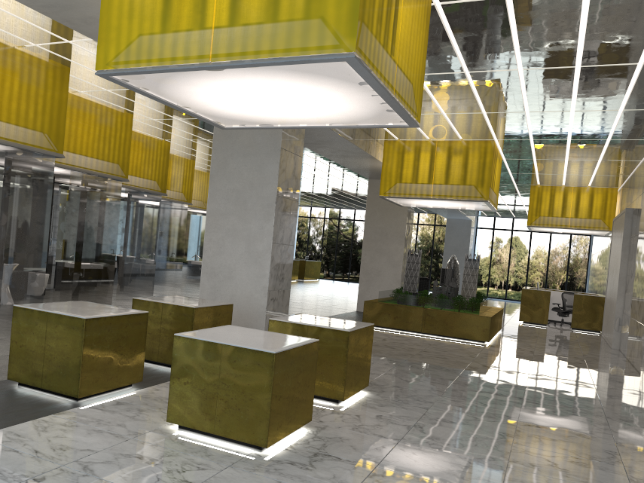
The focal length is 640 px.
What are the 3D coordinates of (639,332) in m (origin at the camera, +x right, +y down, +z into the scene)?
(7.85, 2.34, 18.86)

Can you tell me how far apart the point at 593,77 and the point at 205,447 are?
10239 millimetres

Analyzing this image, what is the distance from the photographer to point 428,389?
12.3 m

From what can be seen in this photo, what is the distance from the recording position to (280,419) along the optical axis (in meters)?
7.36

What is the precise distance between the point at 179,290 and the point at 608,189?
1796 centimetres

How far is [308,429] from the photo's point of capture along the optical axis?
8.42 meters

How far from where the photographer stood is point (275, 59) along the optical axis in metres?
6.54

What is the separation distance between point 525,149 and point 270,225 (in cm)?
1076

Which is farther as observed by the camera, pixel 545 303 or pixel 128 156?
pixel 545 303

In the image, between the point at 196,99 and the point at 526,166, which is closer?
the point at 196,99

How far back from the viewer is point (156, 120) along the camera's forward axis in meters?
19.6

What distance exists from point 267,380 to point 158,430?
1516 millimetres

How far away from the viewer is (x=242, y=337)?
7838 mm

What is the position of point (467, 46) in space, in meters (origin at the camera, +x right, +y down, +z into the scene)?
(2.33, -3.24, 11.62)

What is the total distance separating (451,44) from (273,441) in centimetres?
747

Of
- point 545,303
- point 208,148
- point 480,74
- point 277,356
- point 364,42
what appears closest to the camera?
point 364,42

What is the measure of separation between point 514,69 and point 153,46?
8030mm

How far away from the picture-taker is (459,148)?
20.5 metres

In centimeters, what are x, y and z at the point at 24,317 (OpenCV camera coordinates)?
(-401, 105, 814)

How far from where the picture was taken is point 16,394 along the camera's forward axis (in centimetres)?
788

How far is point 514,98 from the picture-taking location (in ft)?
49.5

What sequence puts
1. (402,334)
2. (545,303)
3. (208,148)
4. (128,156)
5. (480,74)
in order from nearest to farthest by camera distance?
(480,74), (128,156), (402,334), (208,148), (545,303)

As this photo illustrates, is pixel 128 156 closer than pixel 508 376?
No
